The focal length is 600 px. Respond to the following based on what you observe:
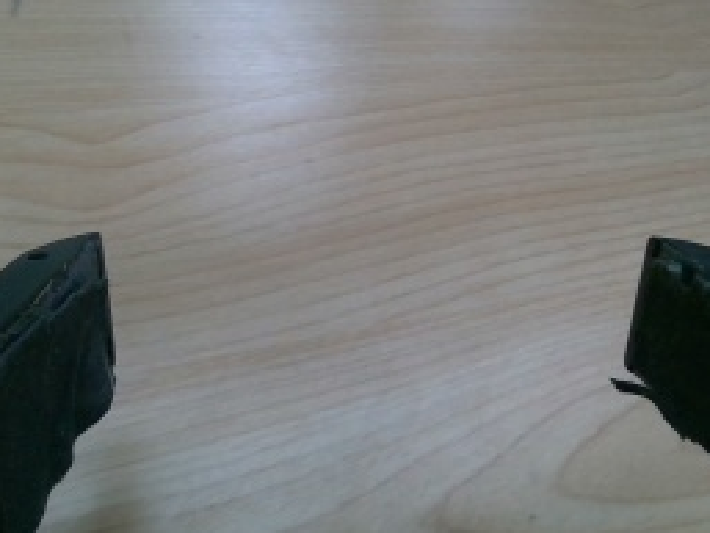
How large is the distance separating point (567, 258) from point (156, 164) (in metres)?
0.116

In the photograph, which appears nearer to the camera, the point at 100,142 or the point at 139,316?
the point at 139,316

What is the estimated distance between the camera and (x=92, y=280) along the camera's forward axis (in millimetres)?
85

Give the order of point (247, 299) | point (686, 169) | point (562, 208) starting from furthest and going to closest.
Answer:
point (686, 169)
point (562, 208)
point (247, 299)

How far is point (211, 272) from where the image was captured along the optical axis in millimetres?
142

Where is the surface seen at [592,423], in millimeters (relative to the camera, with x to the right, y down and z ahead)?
(53, 35, 139)

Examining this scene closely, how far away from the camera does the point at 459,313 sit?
15.1 cm

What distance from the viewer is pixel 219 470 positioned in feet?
0.376

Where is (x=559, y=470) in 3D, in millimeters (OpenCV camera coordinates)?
(43, 43, 131)

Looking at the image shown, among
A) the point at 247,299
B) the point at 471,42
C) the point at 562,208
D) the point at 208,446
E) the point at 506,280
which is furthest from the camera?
the point at 471,42

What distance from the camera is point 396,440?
0.127 metres

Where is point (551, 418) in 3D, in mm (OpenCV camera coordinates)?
(43, 34, 138)

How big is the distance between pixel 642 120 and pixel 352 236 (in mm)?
129

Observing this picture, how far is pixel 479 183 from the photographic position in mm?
181

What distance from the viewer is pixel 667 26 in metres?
0.272

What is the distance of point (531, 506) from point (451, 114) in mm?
124

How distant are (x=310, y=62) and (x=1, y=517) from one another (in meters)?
0.171

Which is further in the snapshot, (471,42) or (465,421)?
(471,42)

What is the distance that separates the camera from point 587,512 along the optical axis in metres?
0.126

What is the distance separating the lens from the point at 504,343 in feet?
0.484

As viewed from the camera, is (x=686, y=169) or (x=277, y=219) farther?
(x=686, y=169)

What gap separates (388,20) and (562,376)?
0.151 meters

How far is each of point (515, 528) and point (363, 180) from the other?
3.79 inches
